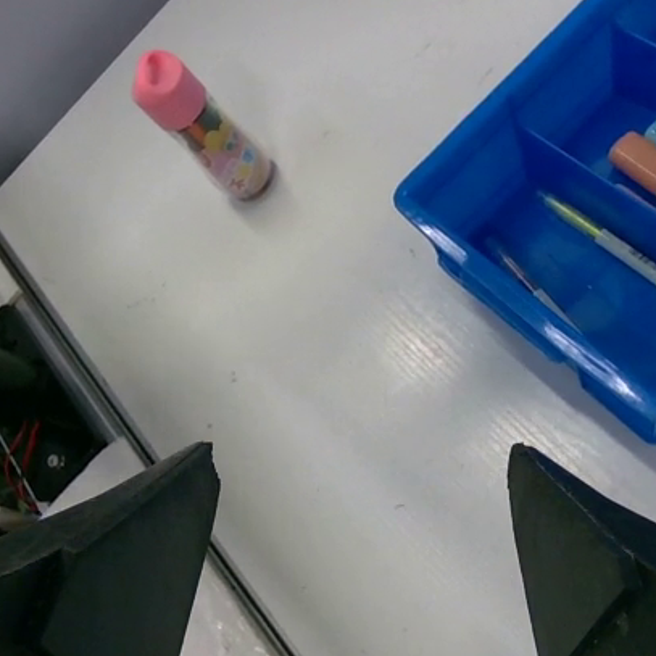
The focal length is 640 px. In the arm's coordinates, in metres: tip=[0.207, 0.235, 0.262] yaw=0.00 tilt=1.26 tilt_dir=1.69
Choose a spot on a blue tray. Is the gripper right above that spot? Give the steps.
Blue tray: pixel (598, 83)
Going straight down, the gripper lands at: (528, 555)
Offset right in the image ≈ 0.074 m
Offset up in the image ≈ 0.287 m
Image right, in the arm's axes = (cos(yaw), sin(yaw)) = (cos(0.00), sin(0.00)) = (1.000, 0.000)
Image up, in the arm's axes = (-sin(yaw), cos(yaw)) = (0.000, 1.000)
Move = offset right × image right + offset up × image up = 0.074 × (1.000, 0.000) + 0.287 × (0.000, 1.000) = (0.074, 0.287) m
New position = tip + move = (0.207, 0.235) + (0.074, 0.287) = (0.281, 0.522) m
Distance to move = √(0.074² + 0.287²) = 0.296 m
Lined up (within 0.02 m)? 0.296 ≥ 0.02, so no
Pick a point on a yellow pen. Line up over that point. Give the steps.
Yellow pen: pixel (619, 249)
Going straight down, the gripper lands at: (528, 555)
Offset right in the image ≈ 0.071 m
Offset up in the image ≈ 0.174 m
Image right, in the arm's axes = (cos(yaw), sin(yaw)) = (cos(0.00), sin(0.00)) = (1.000, 0.000)
Image up, in the arm's axes = (-sin(yaw), cos(yaw)) = (0.000, 1.000)
Move = offset right × image right + offset up × image up = 0.071 × (1.000, 0.000) + 0.174 × (0.000, 1.000) = (0.071, 0.174) m
New position = tip + move = (0.207, 0.235) + (0.071, 0.174) = (0.278, 0.409) m
Distance to move = √(0.071² + 0.174²) = 0.188 m
Already lined up (within 0.02 m)? 0.188 ≥ 0.02, so no
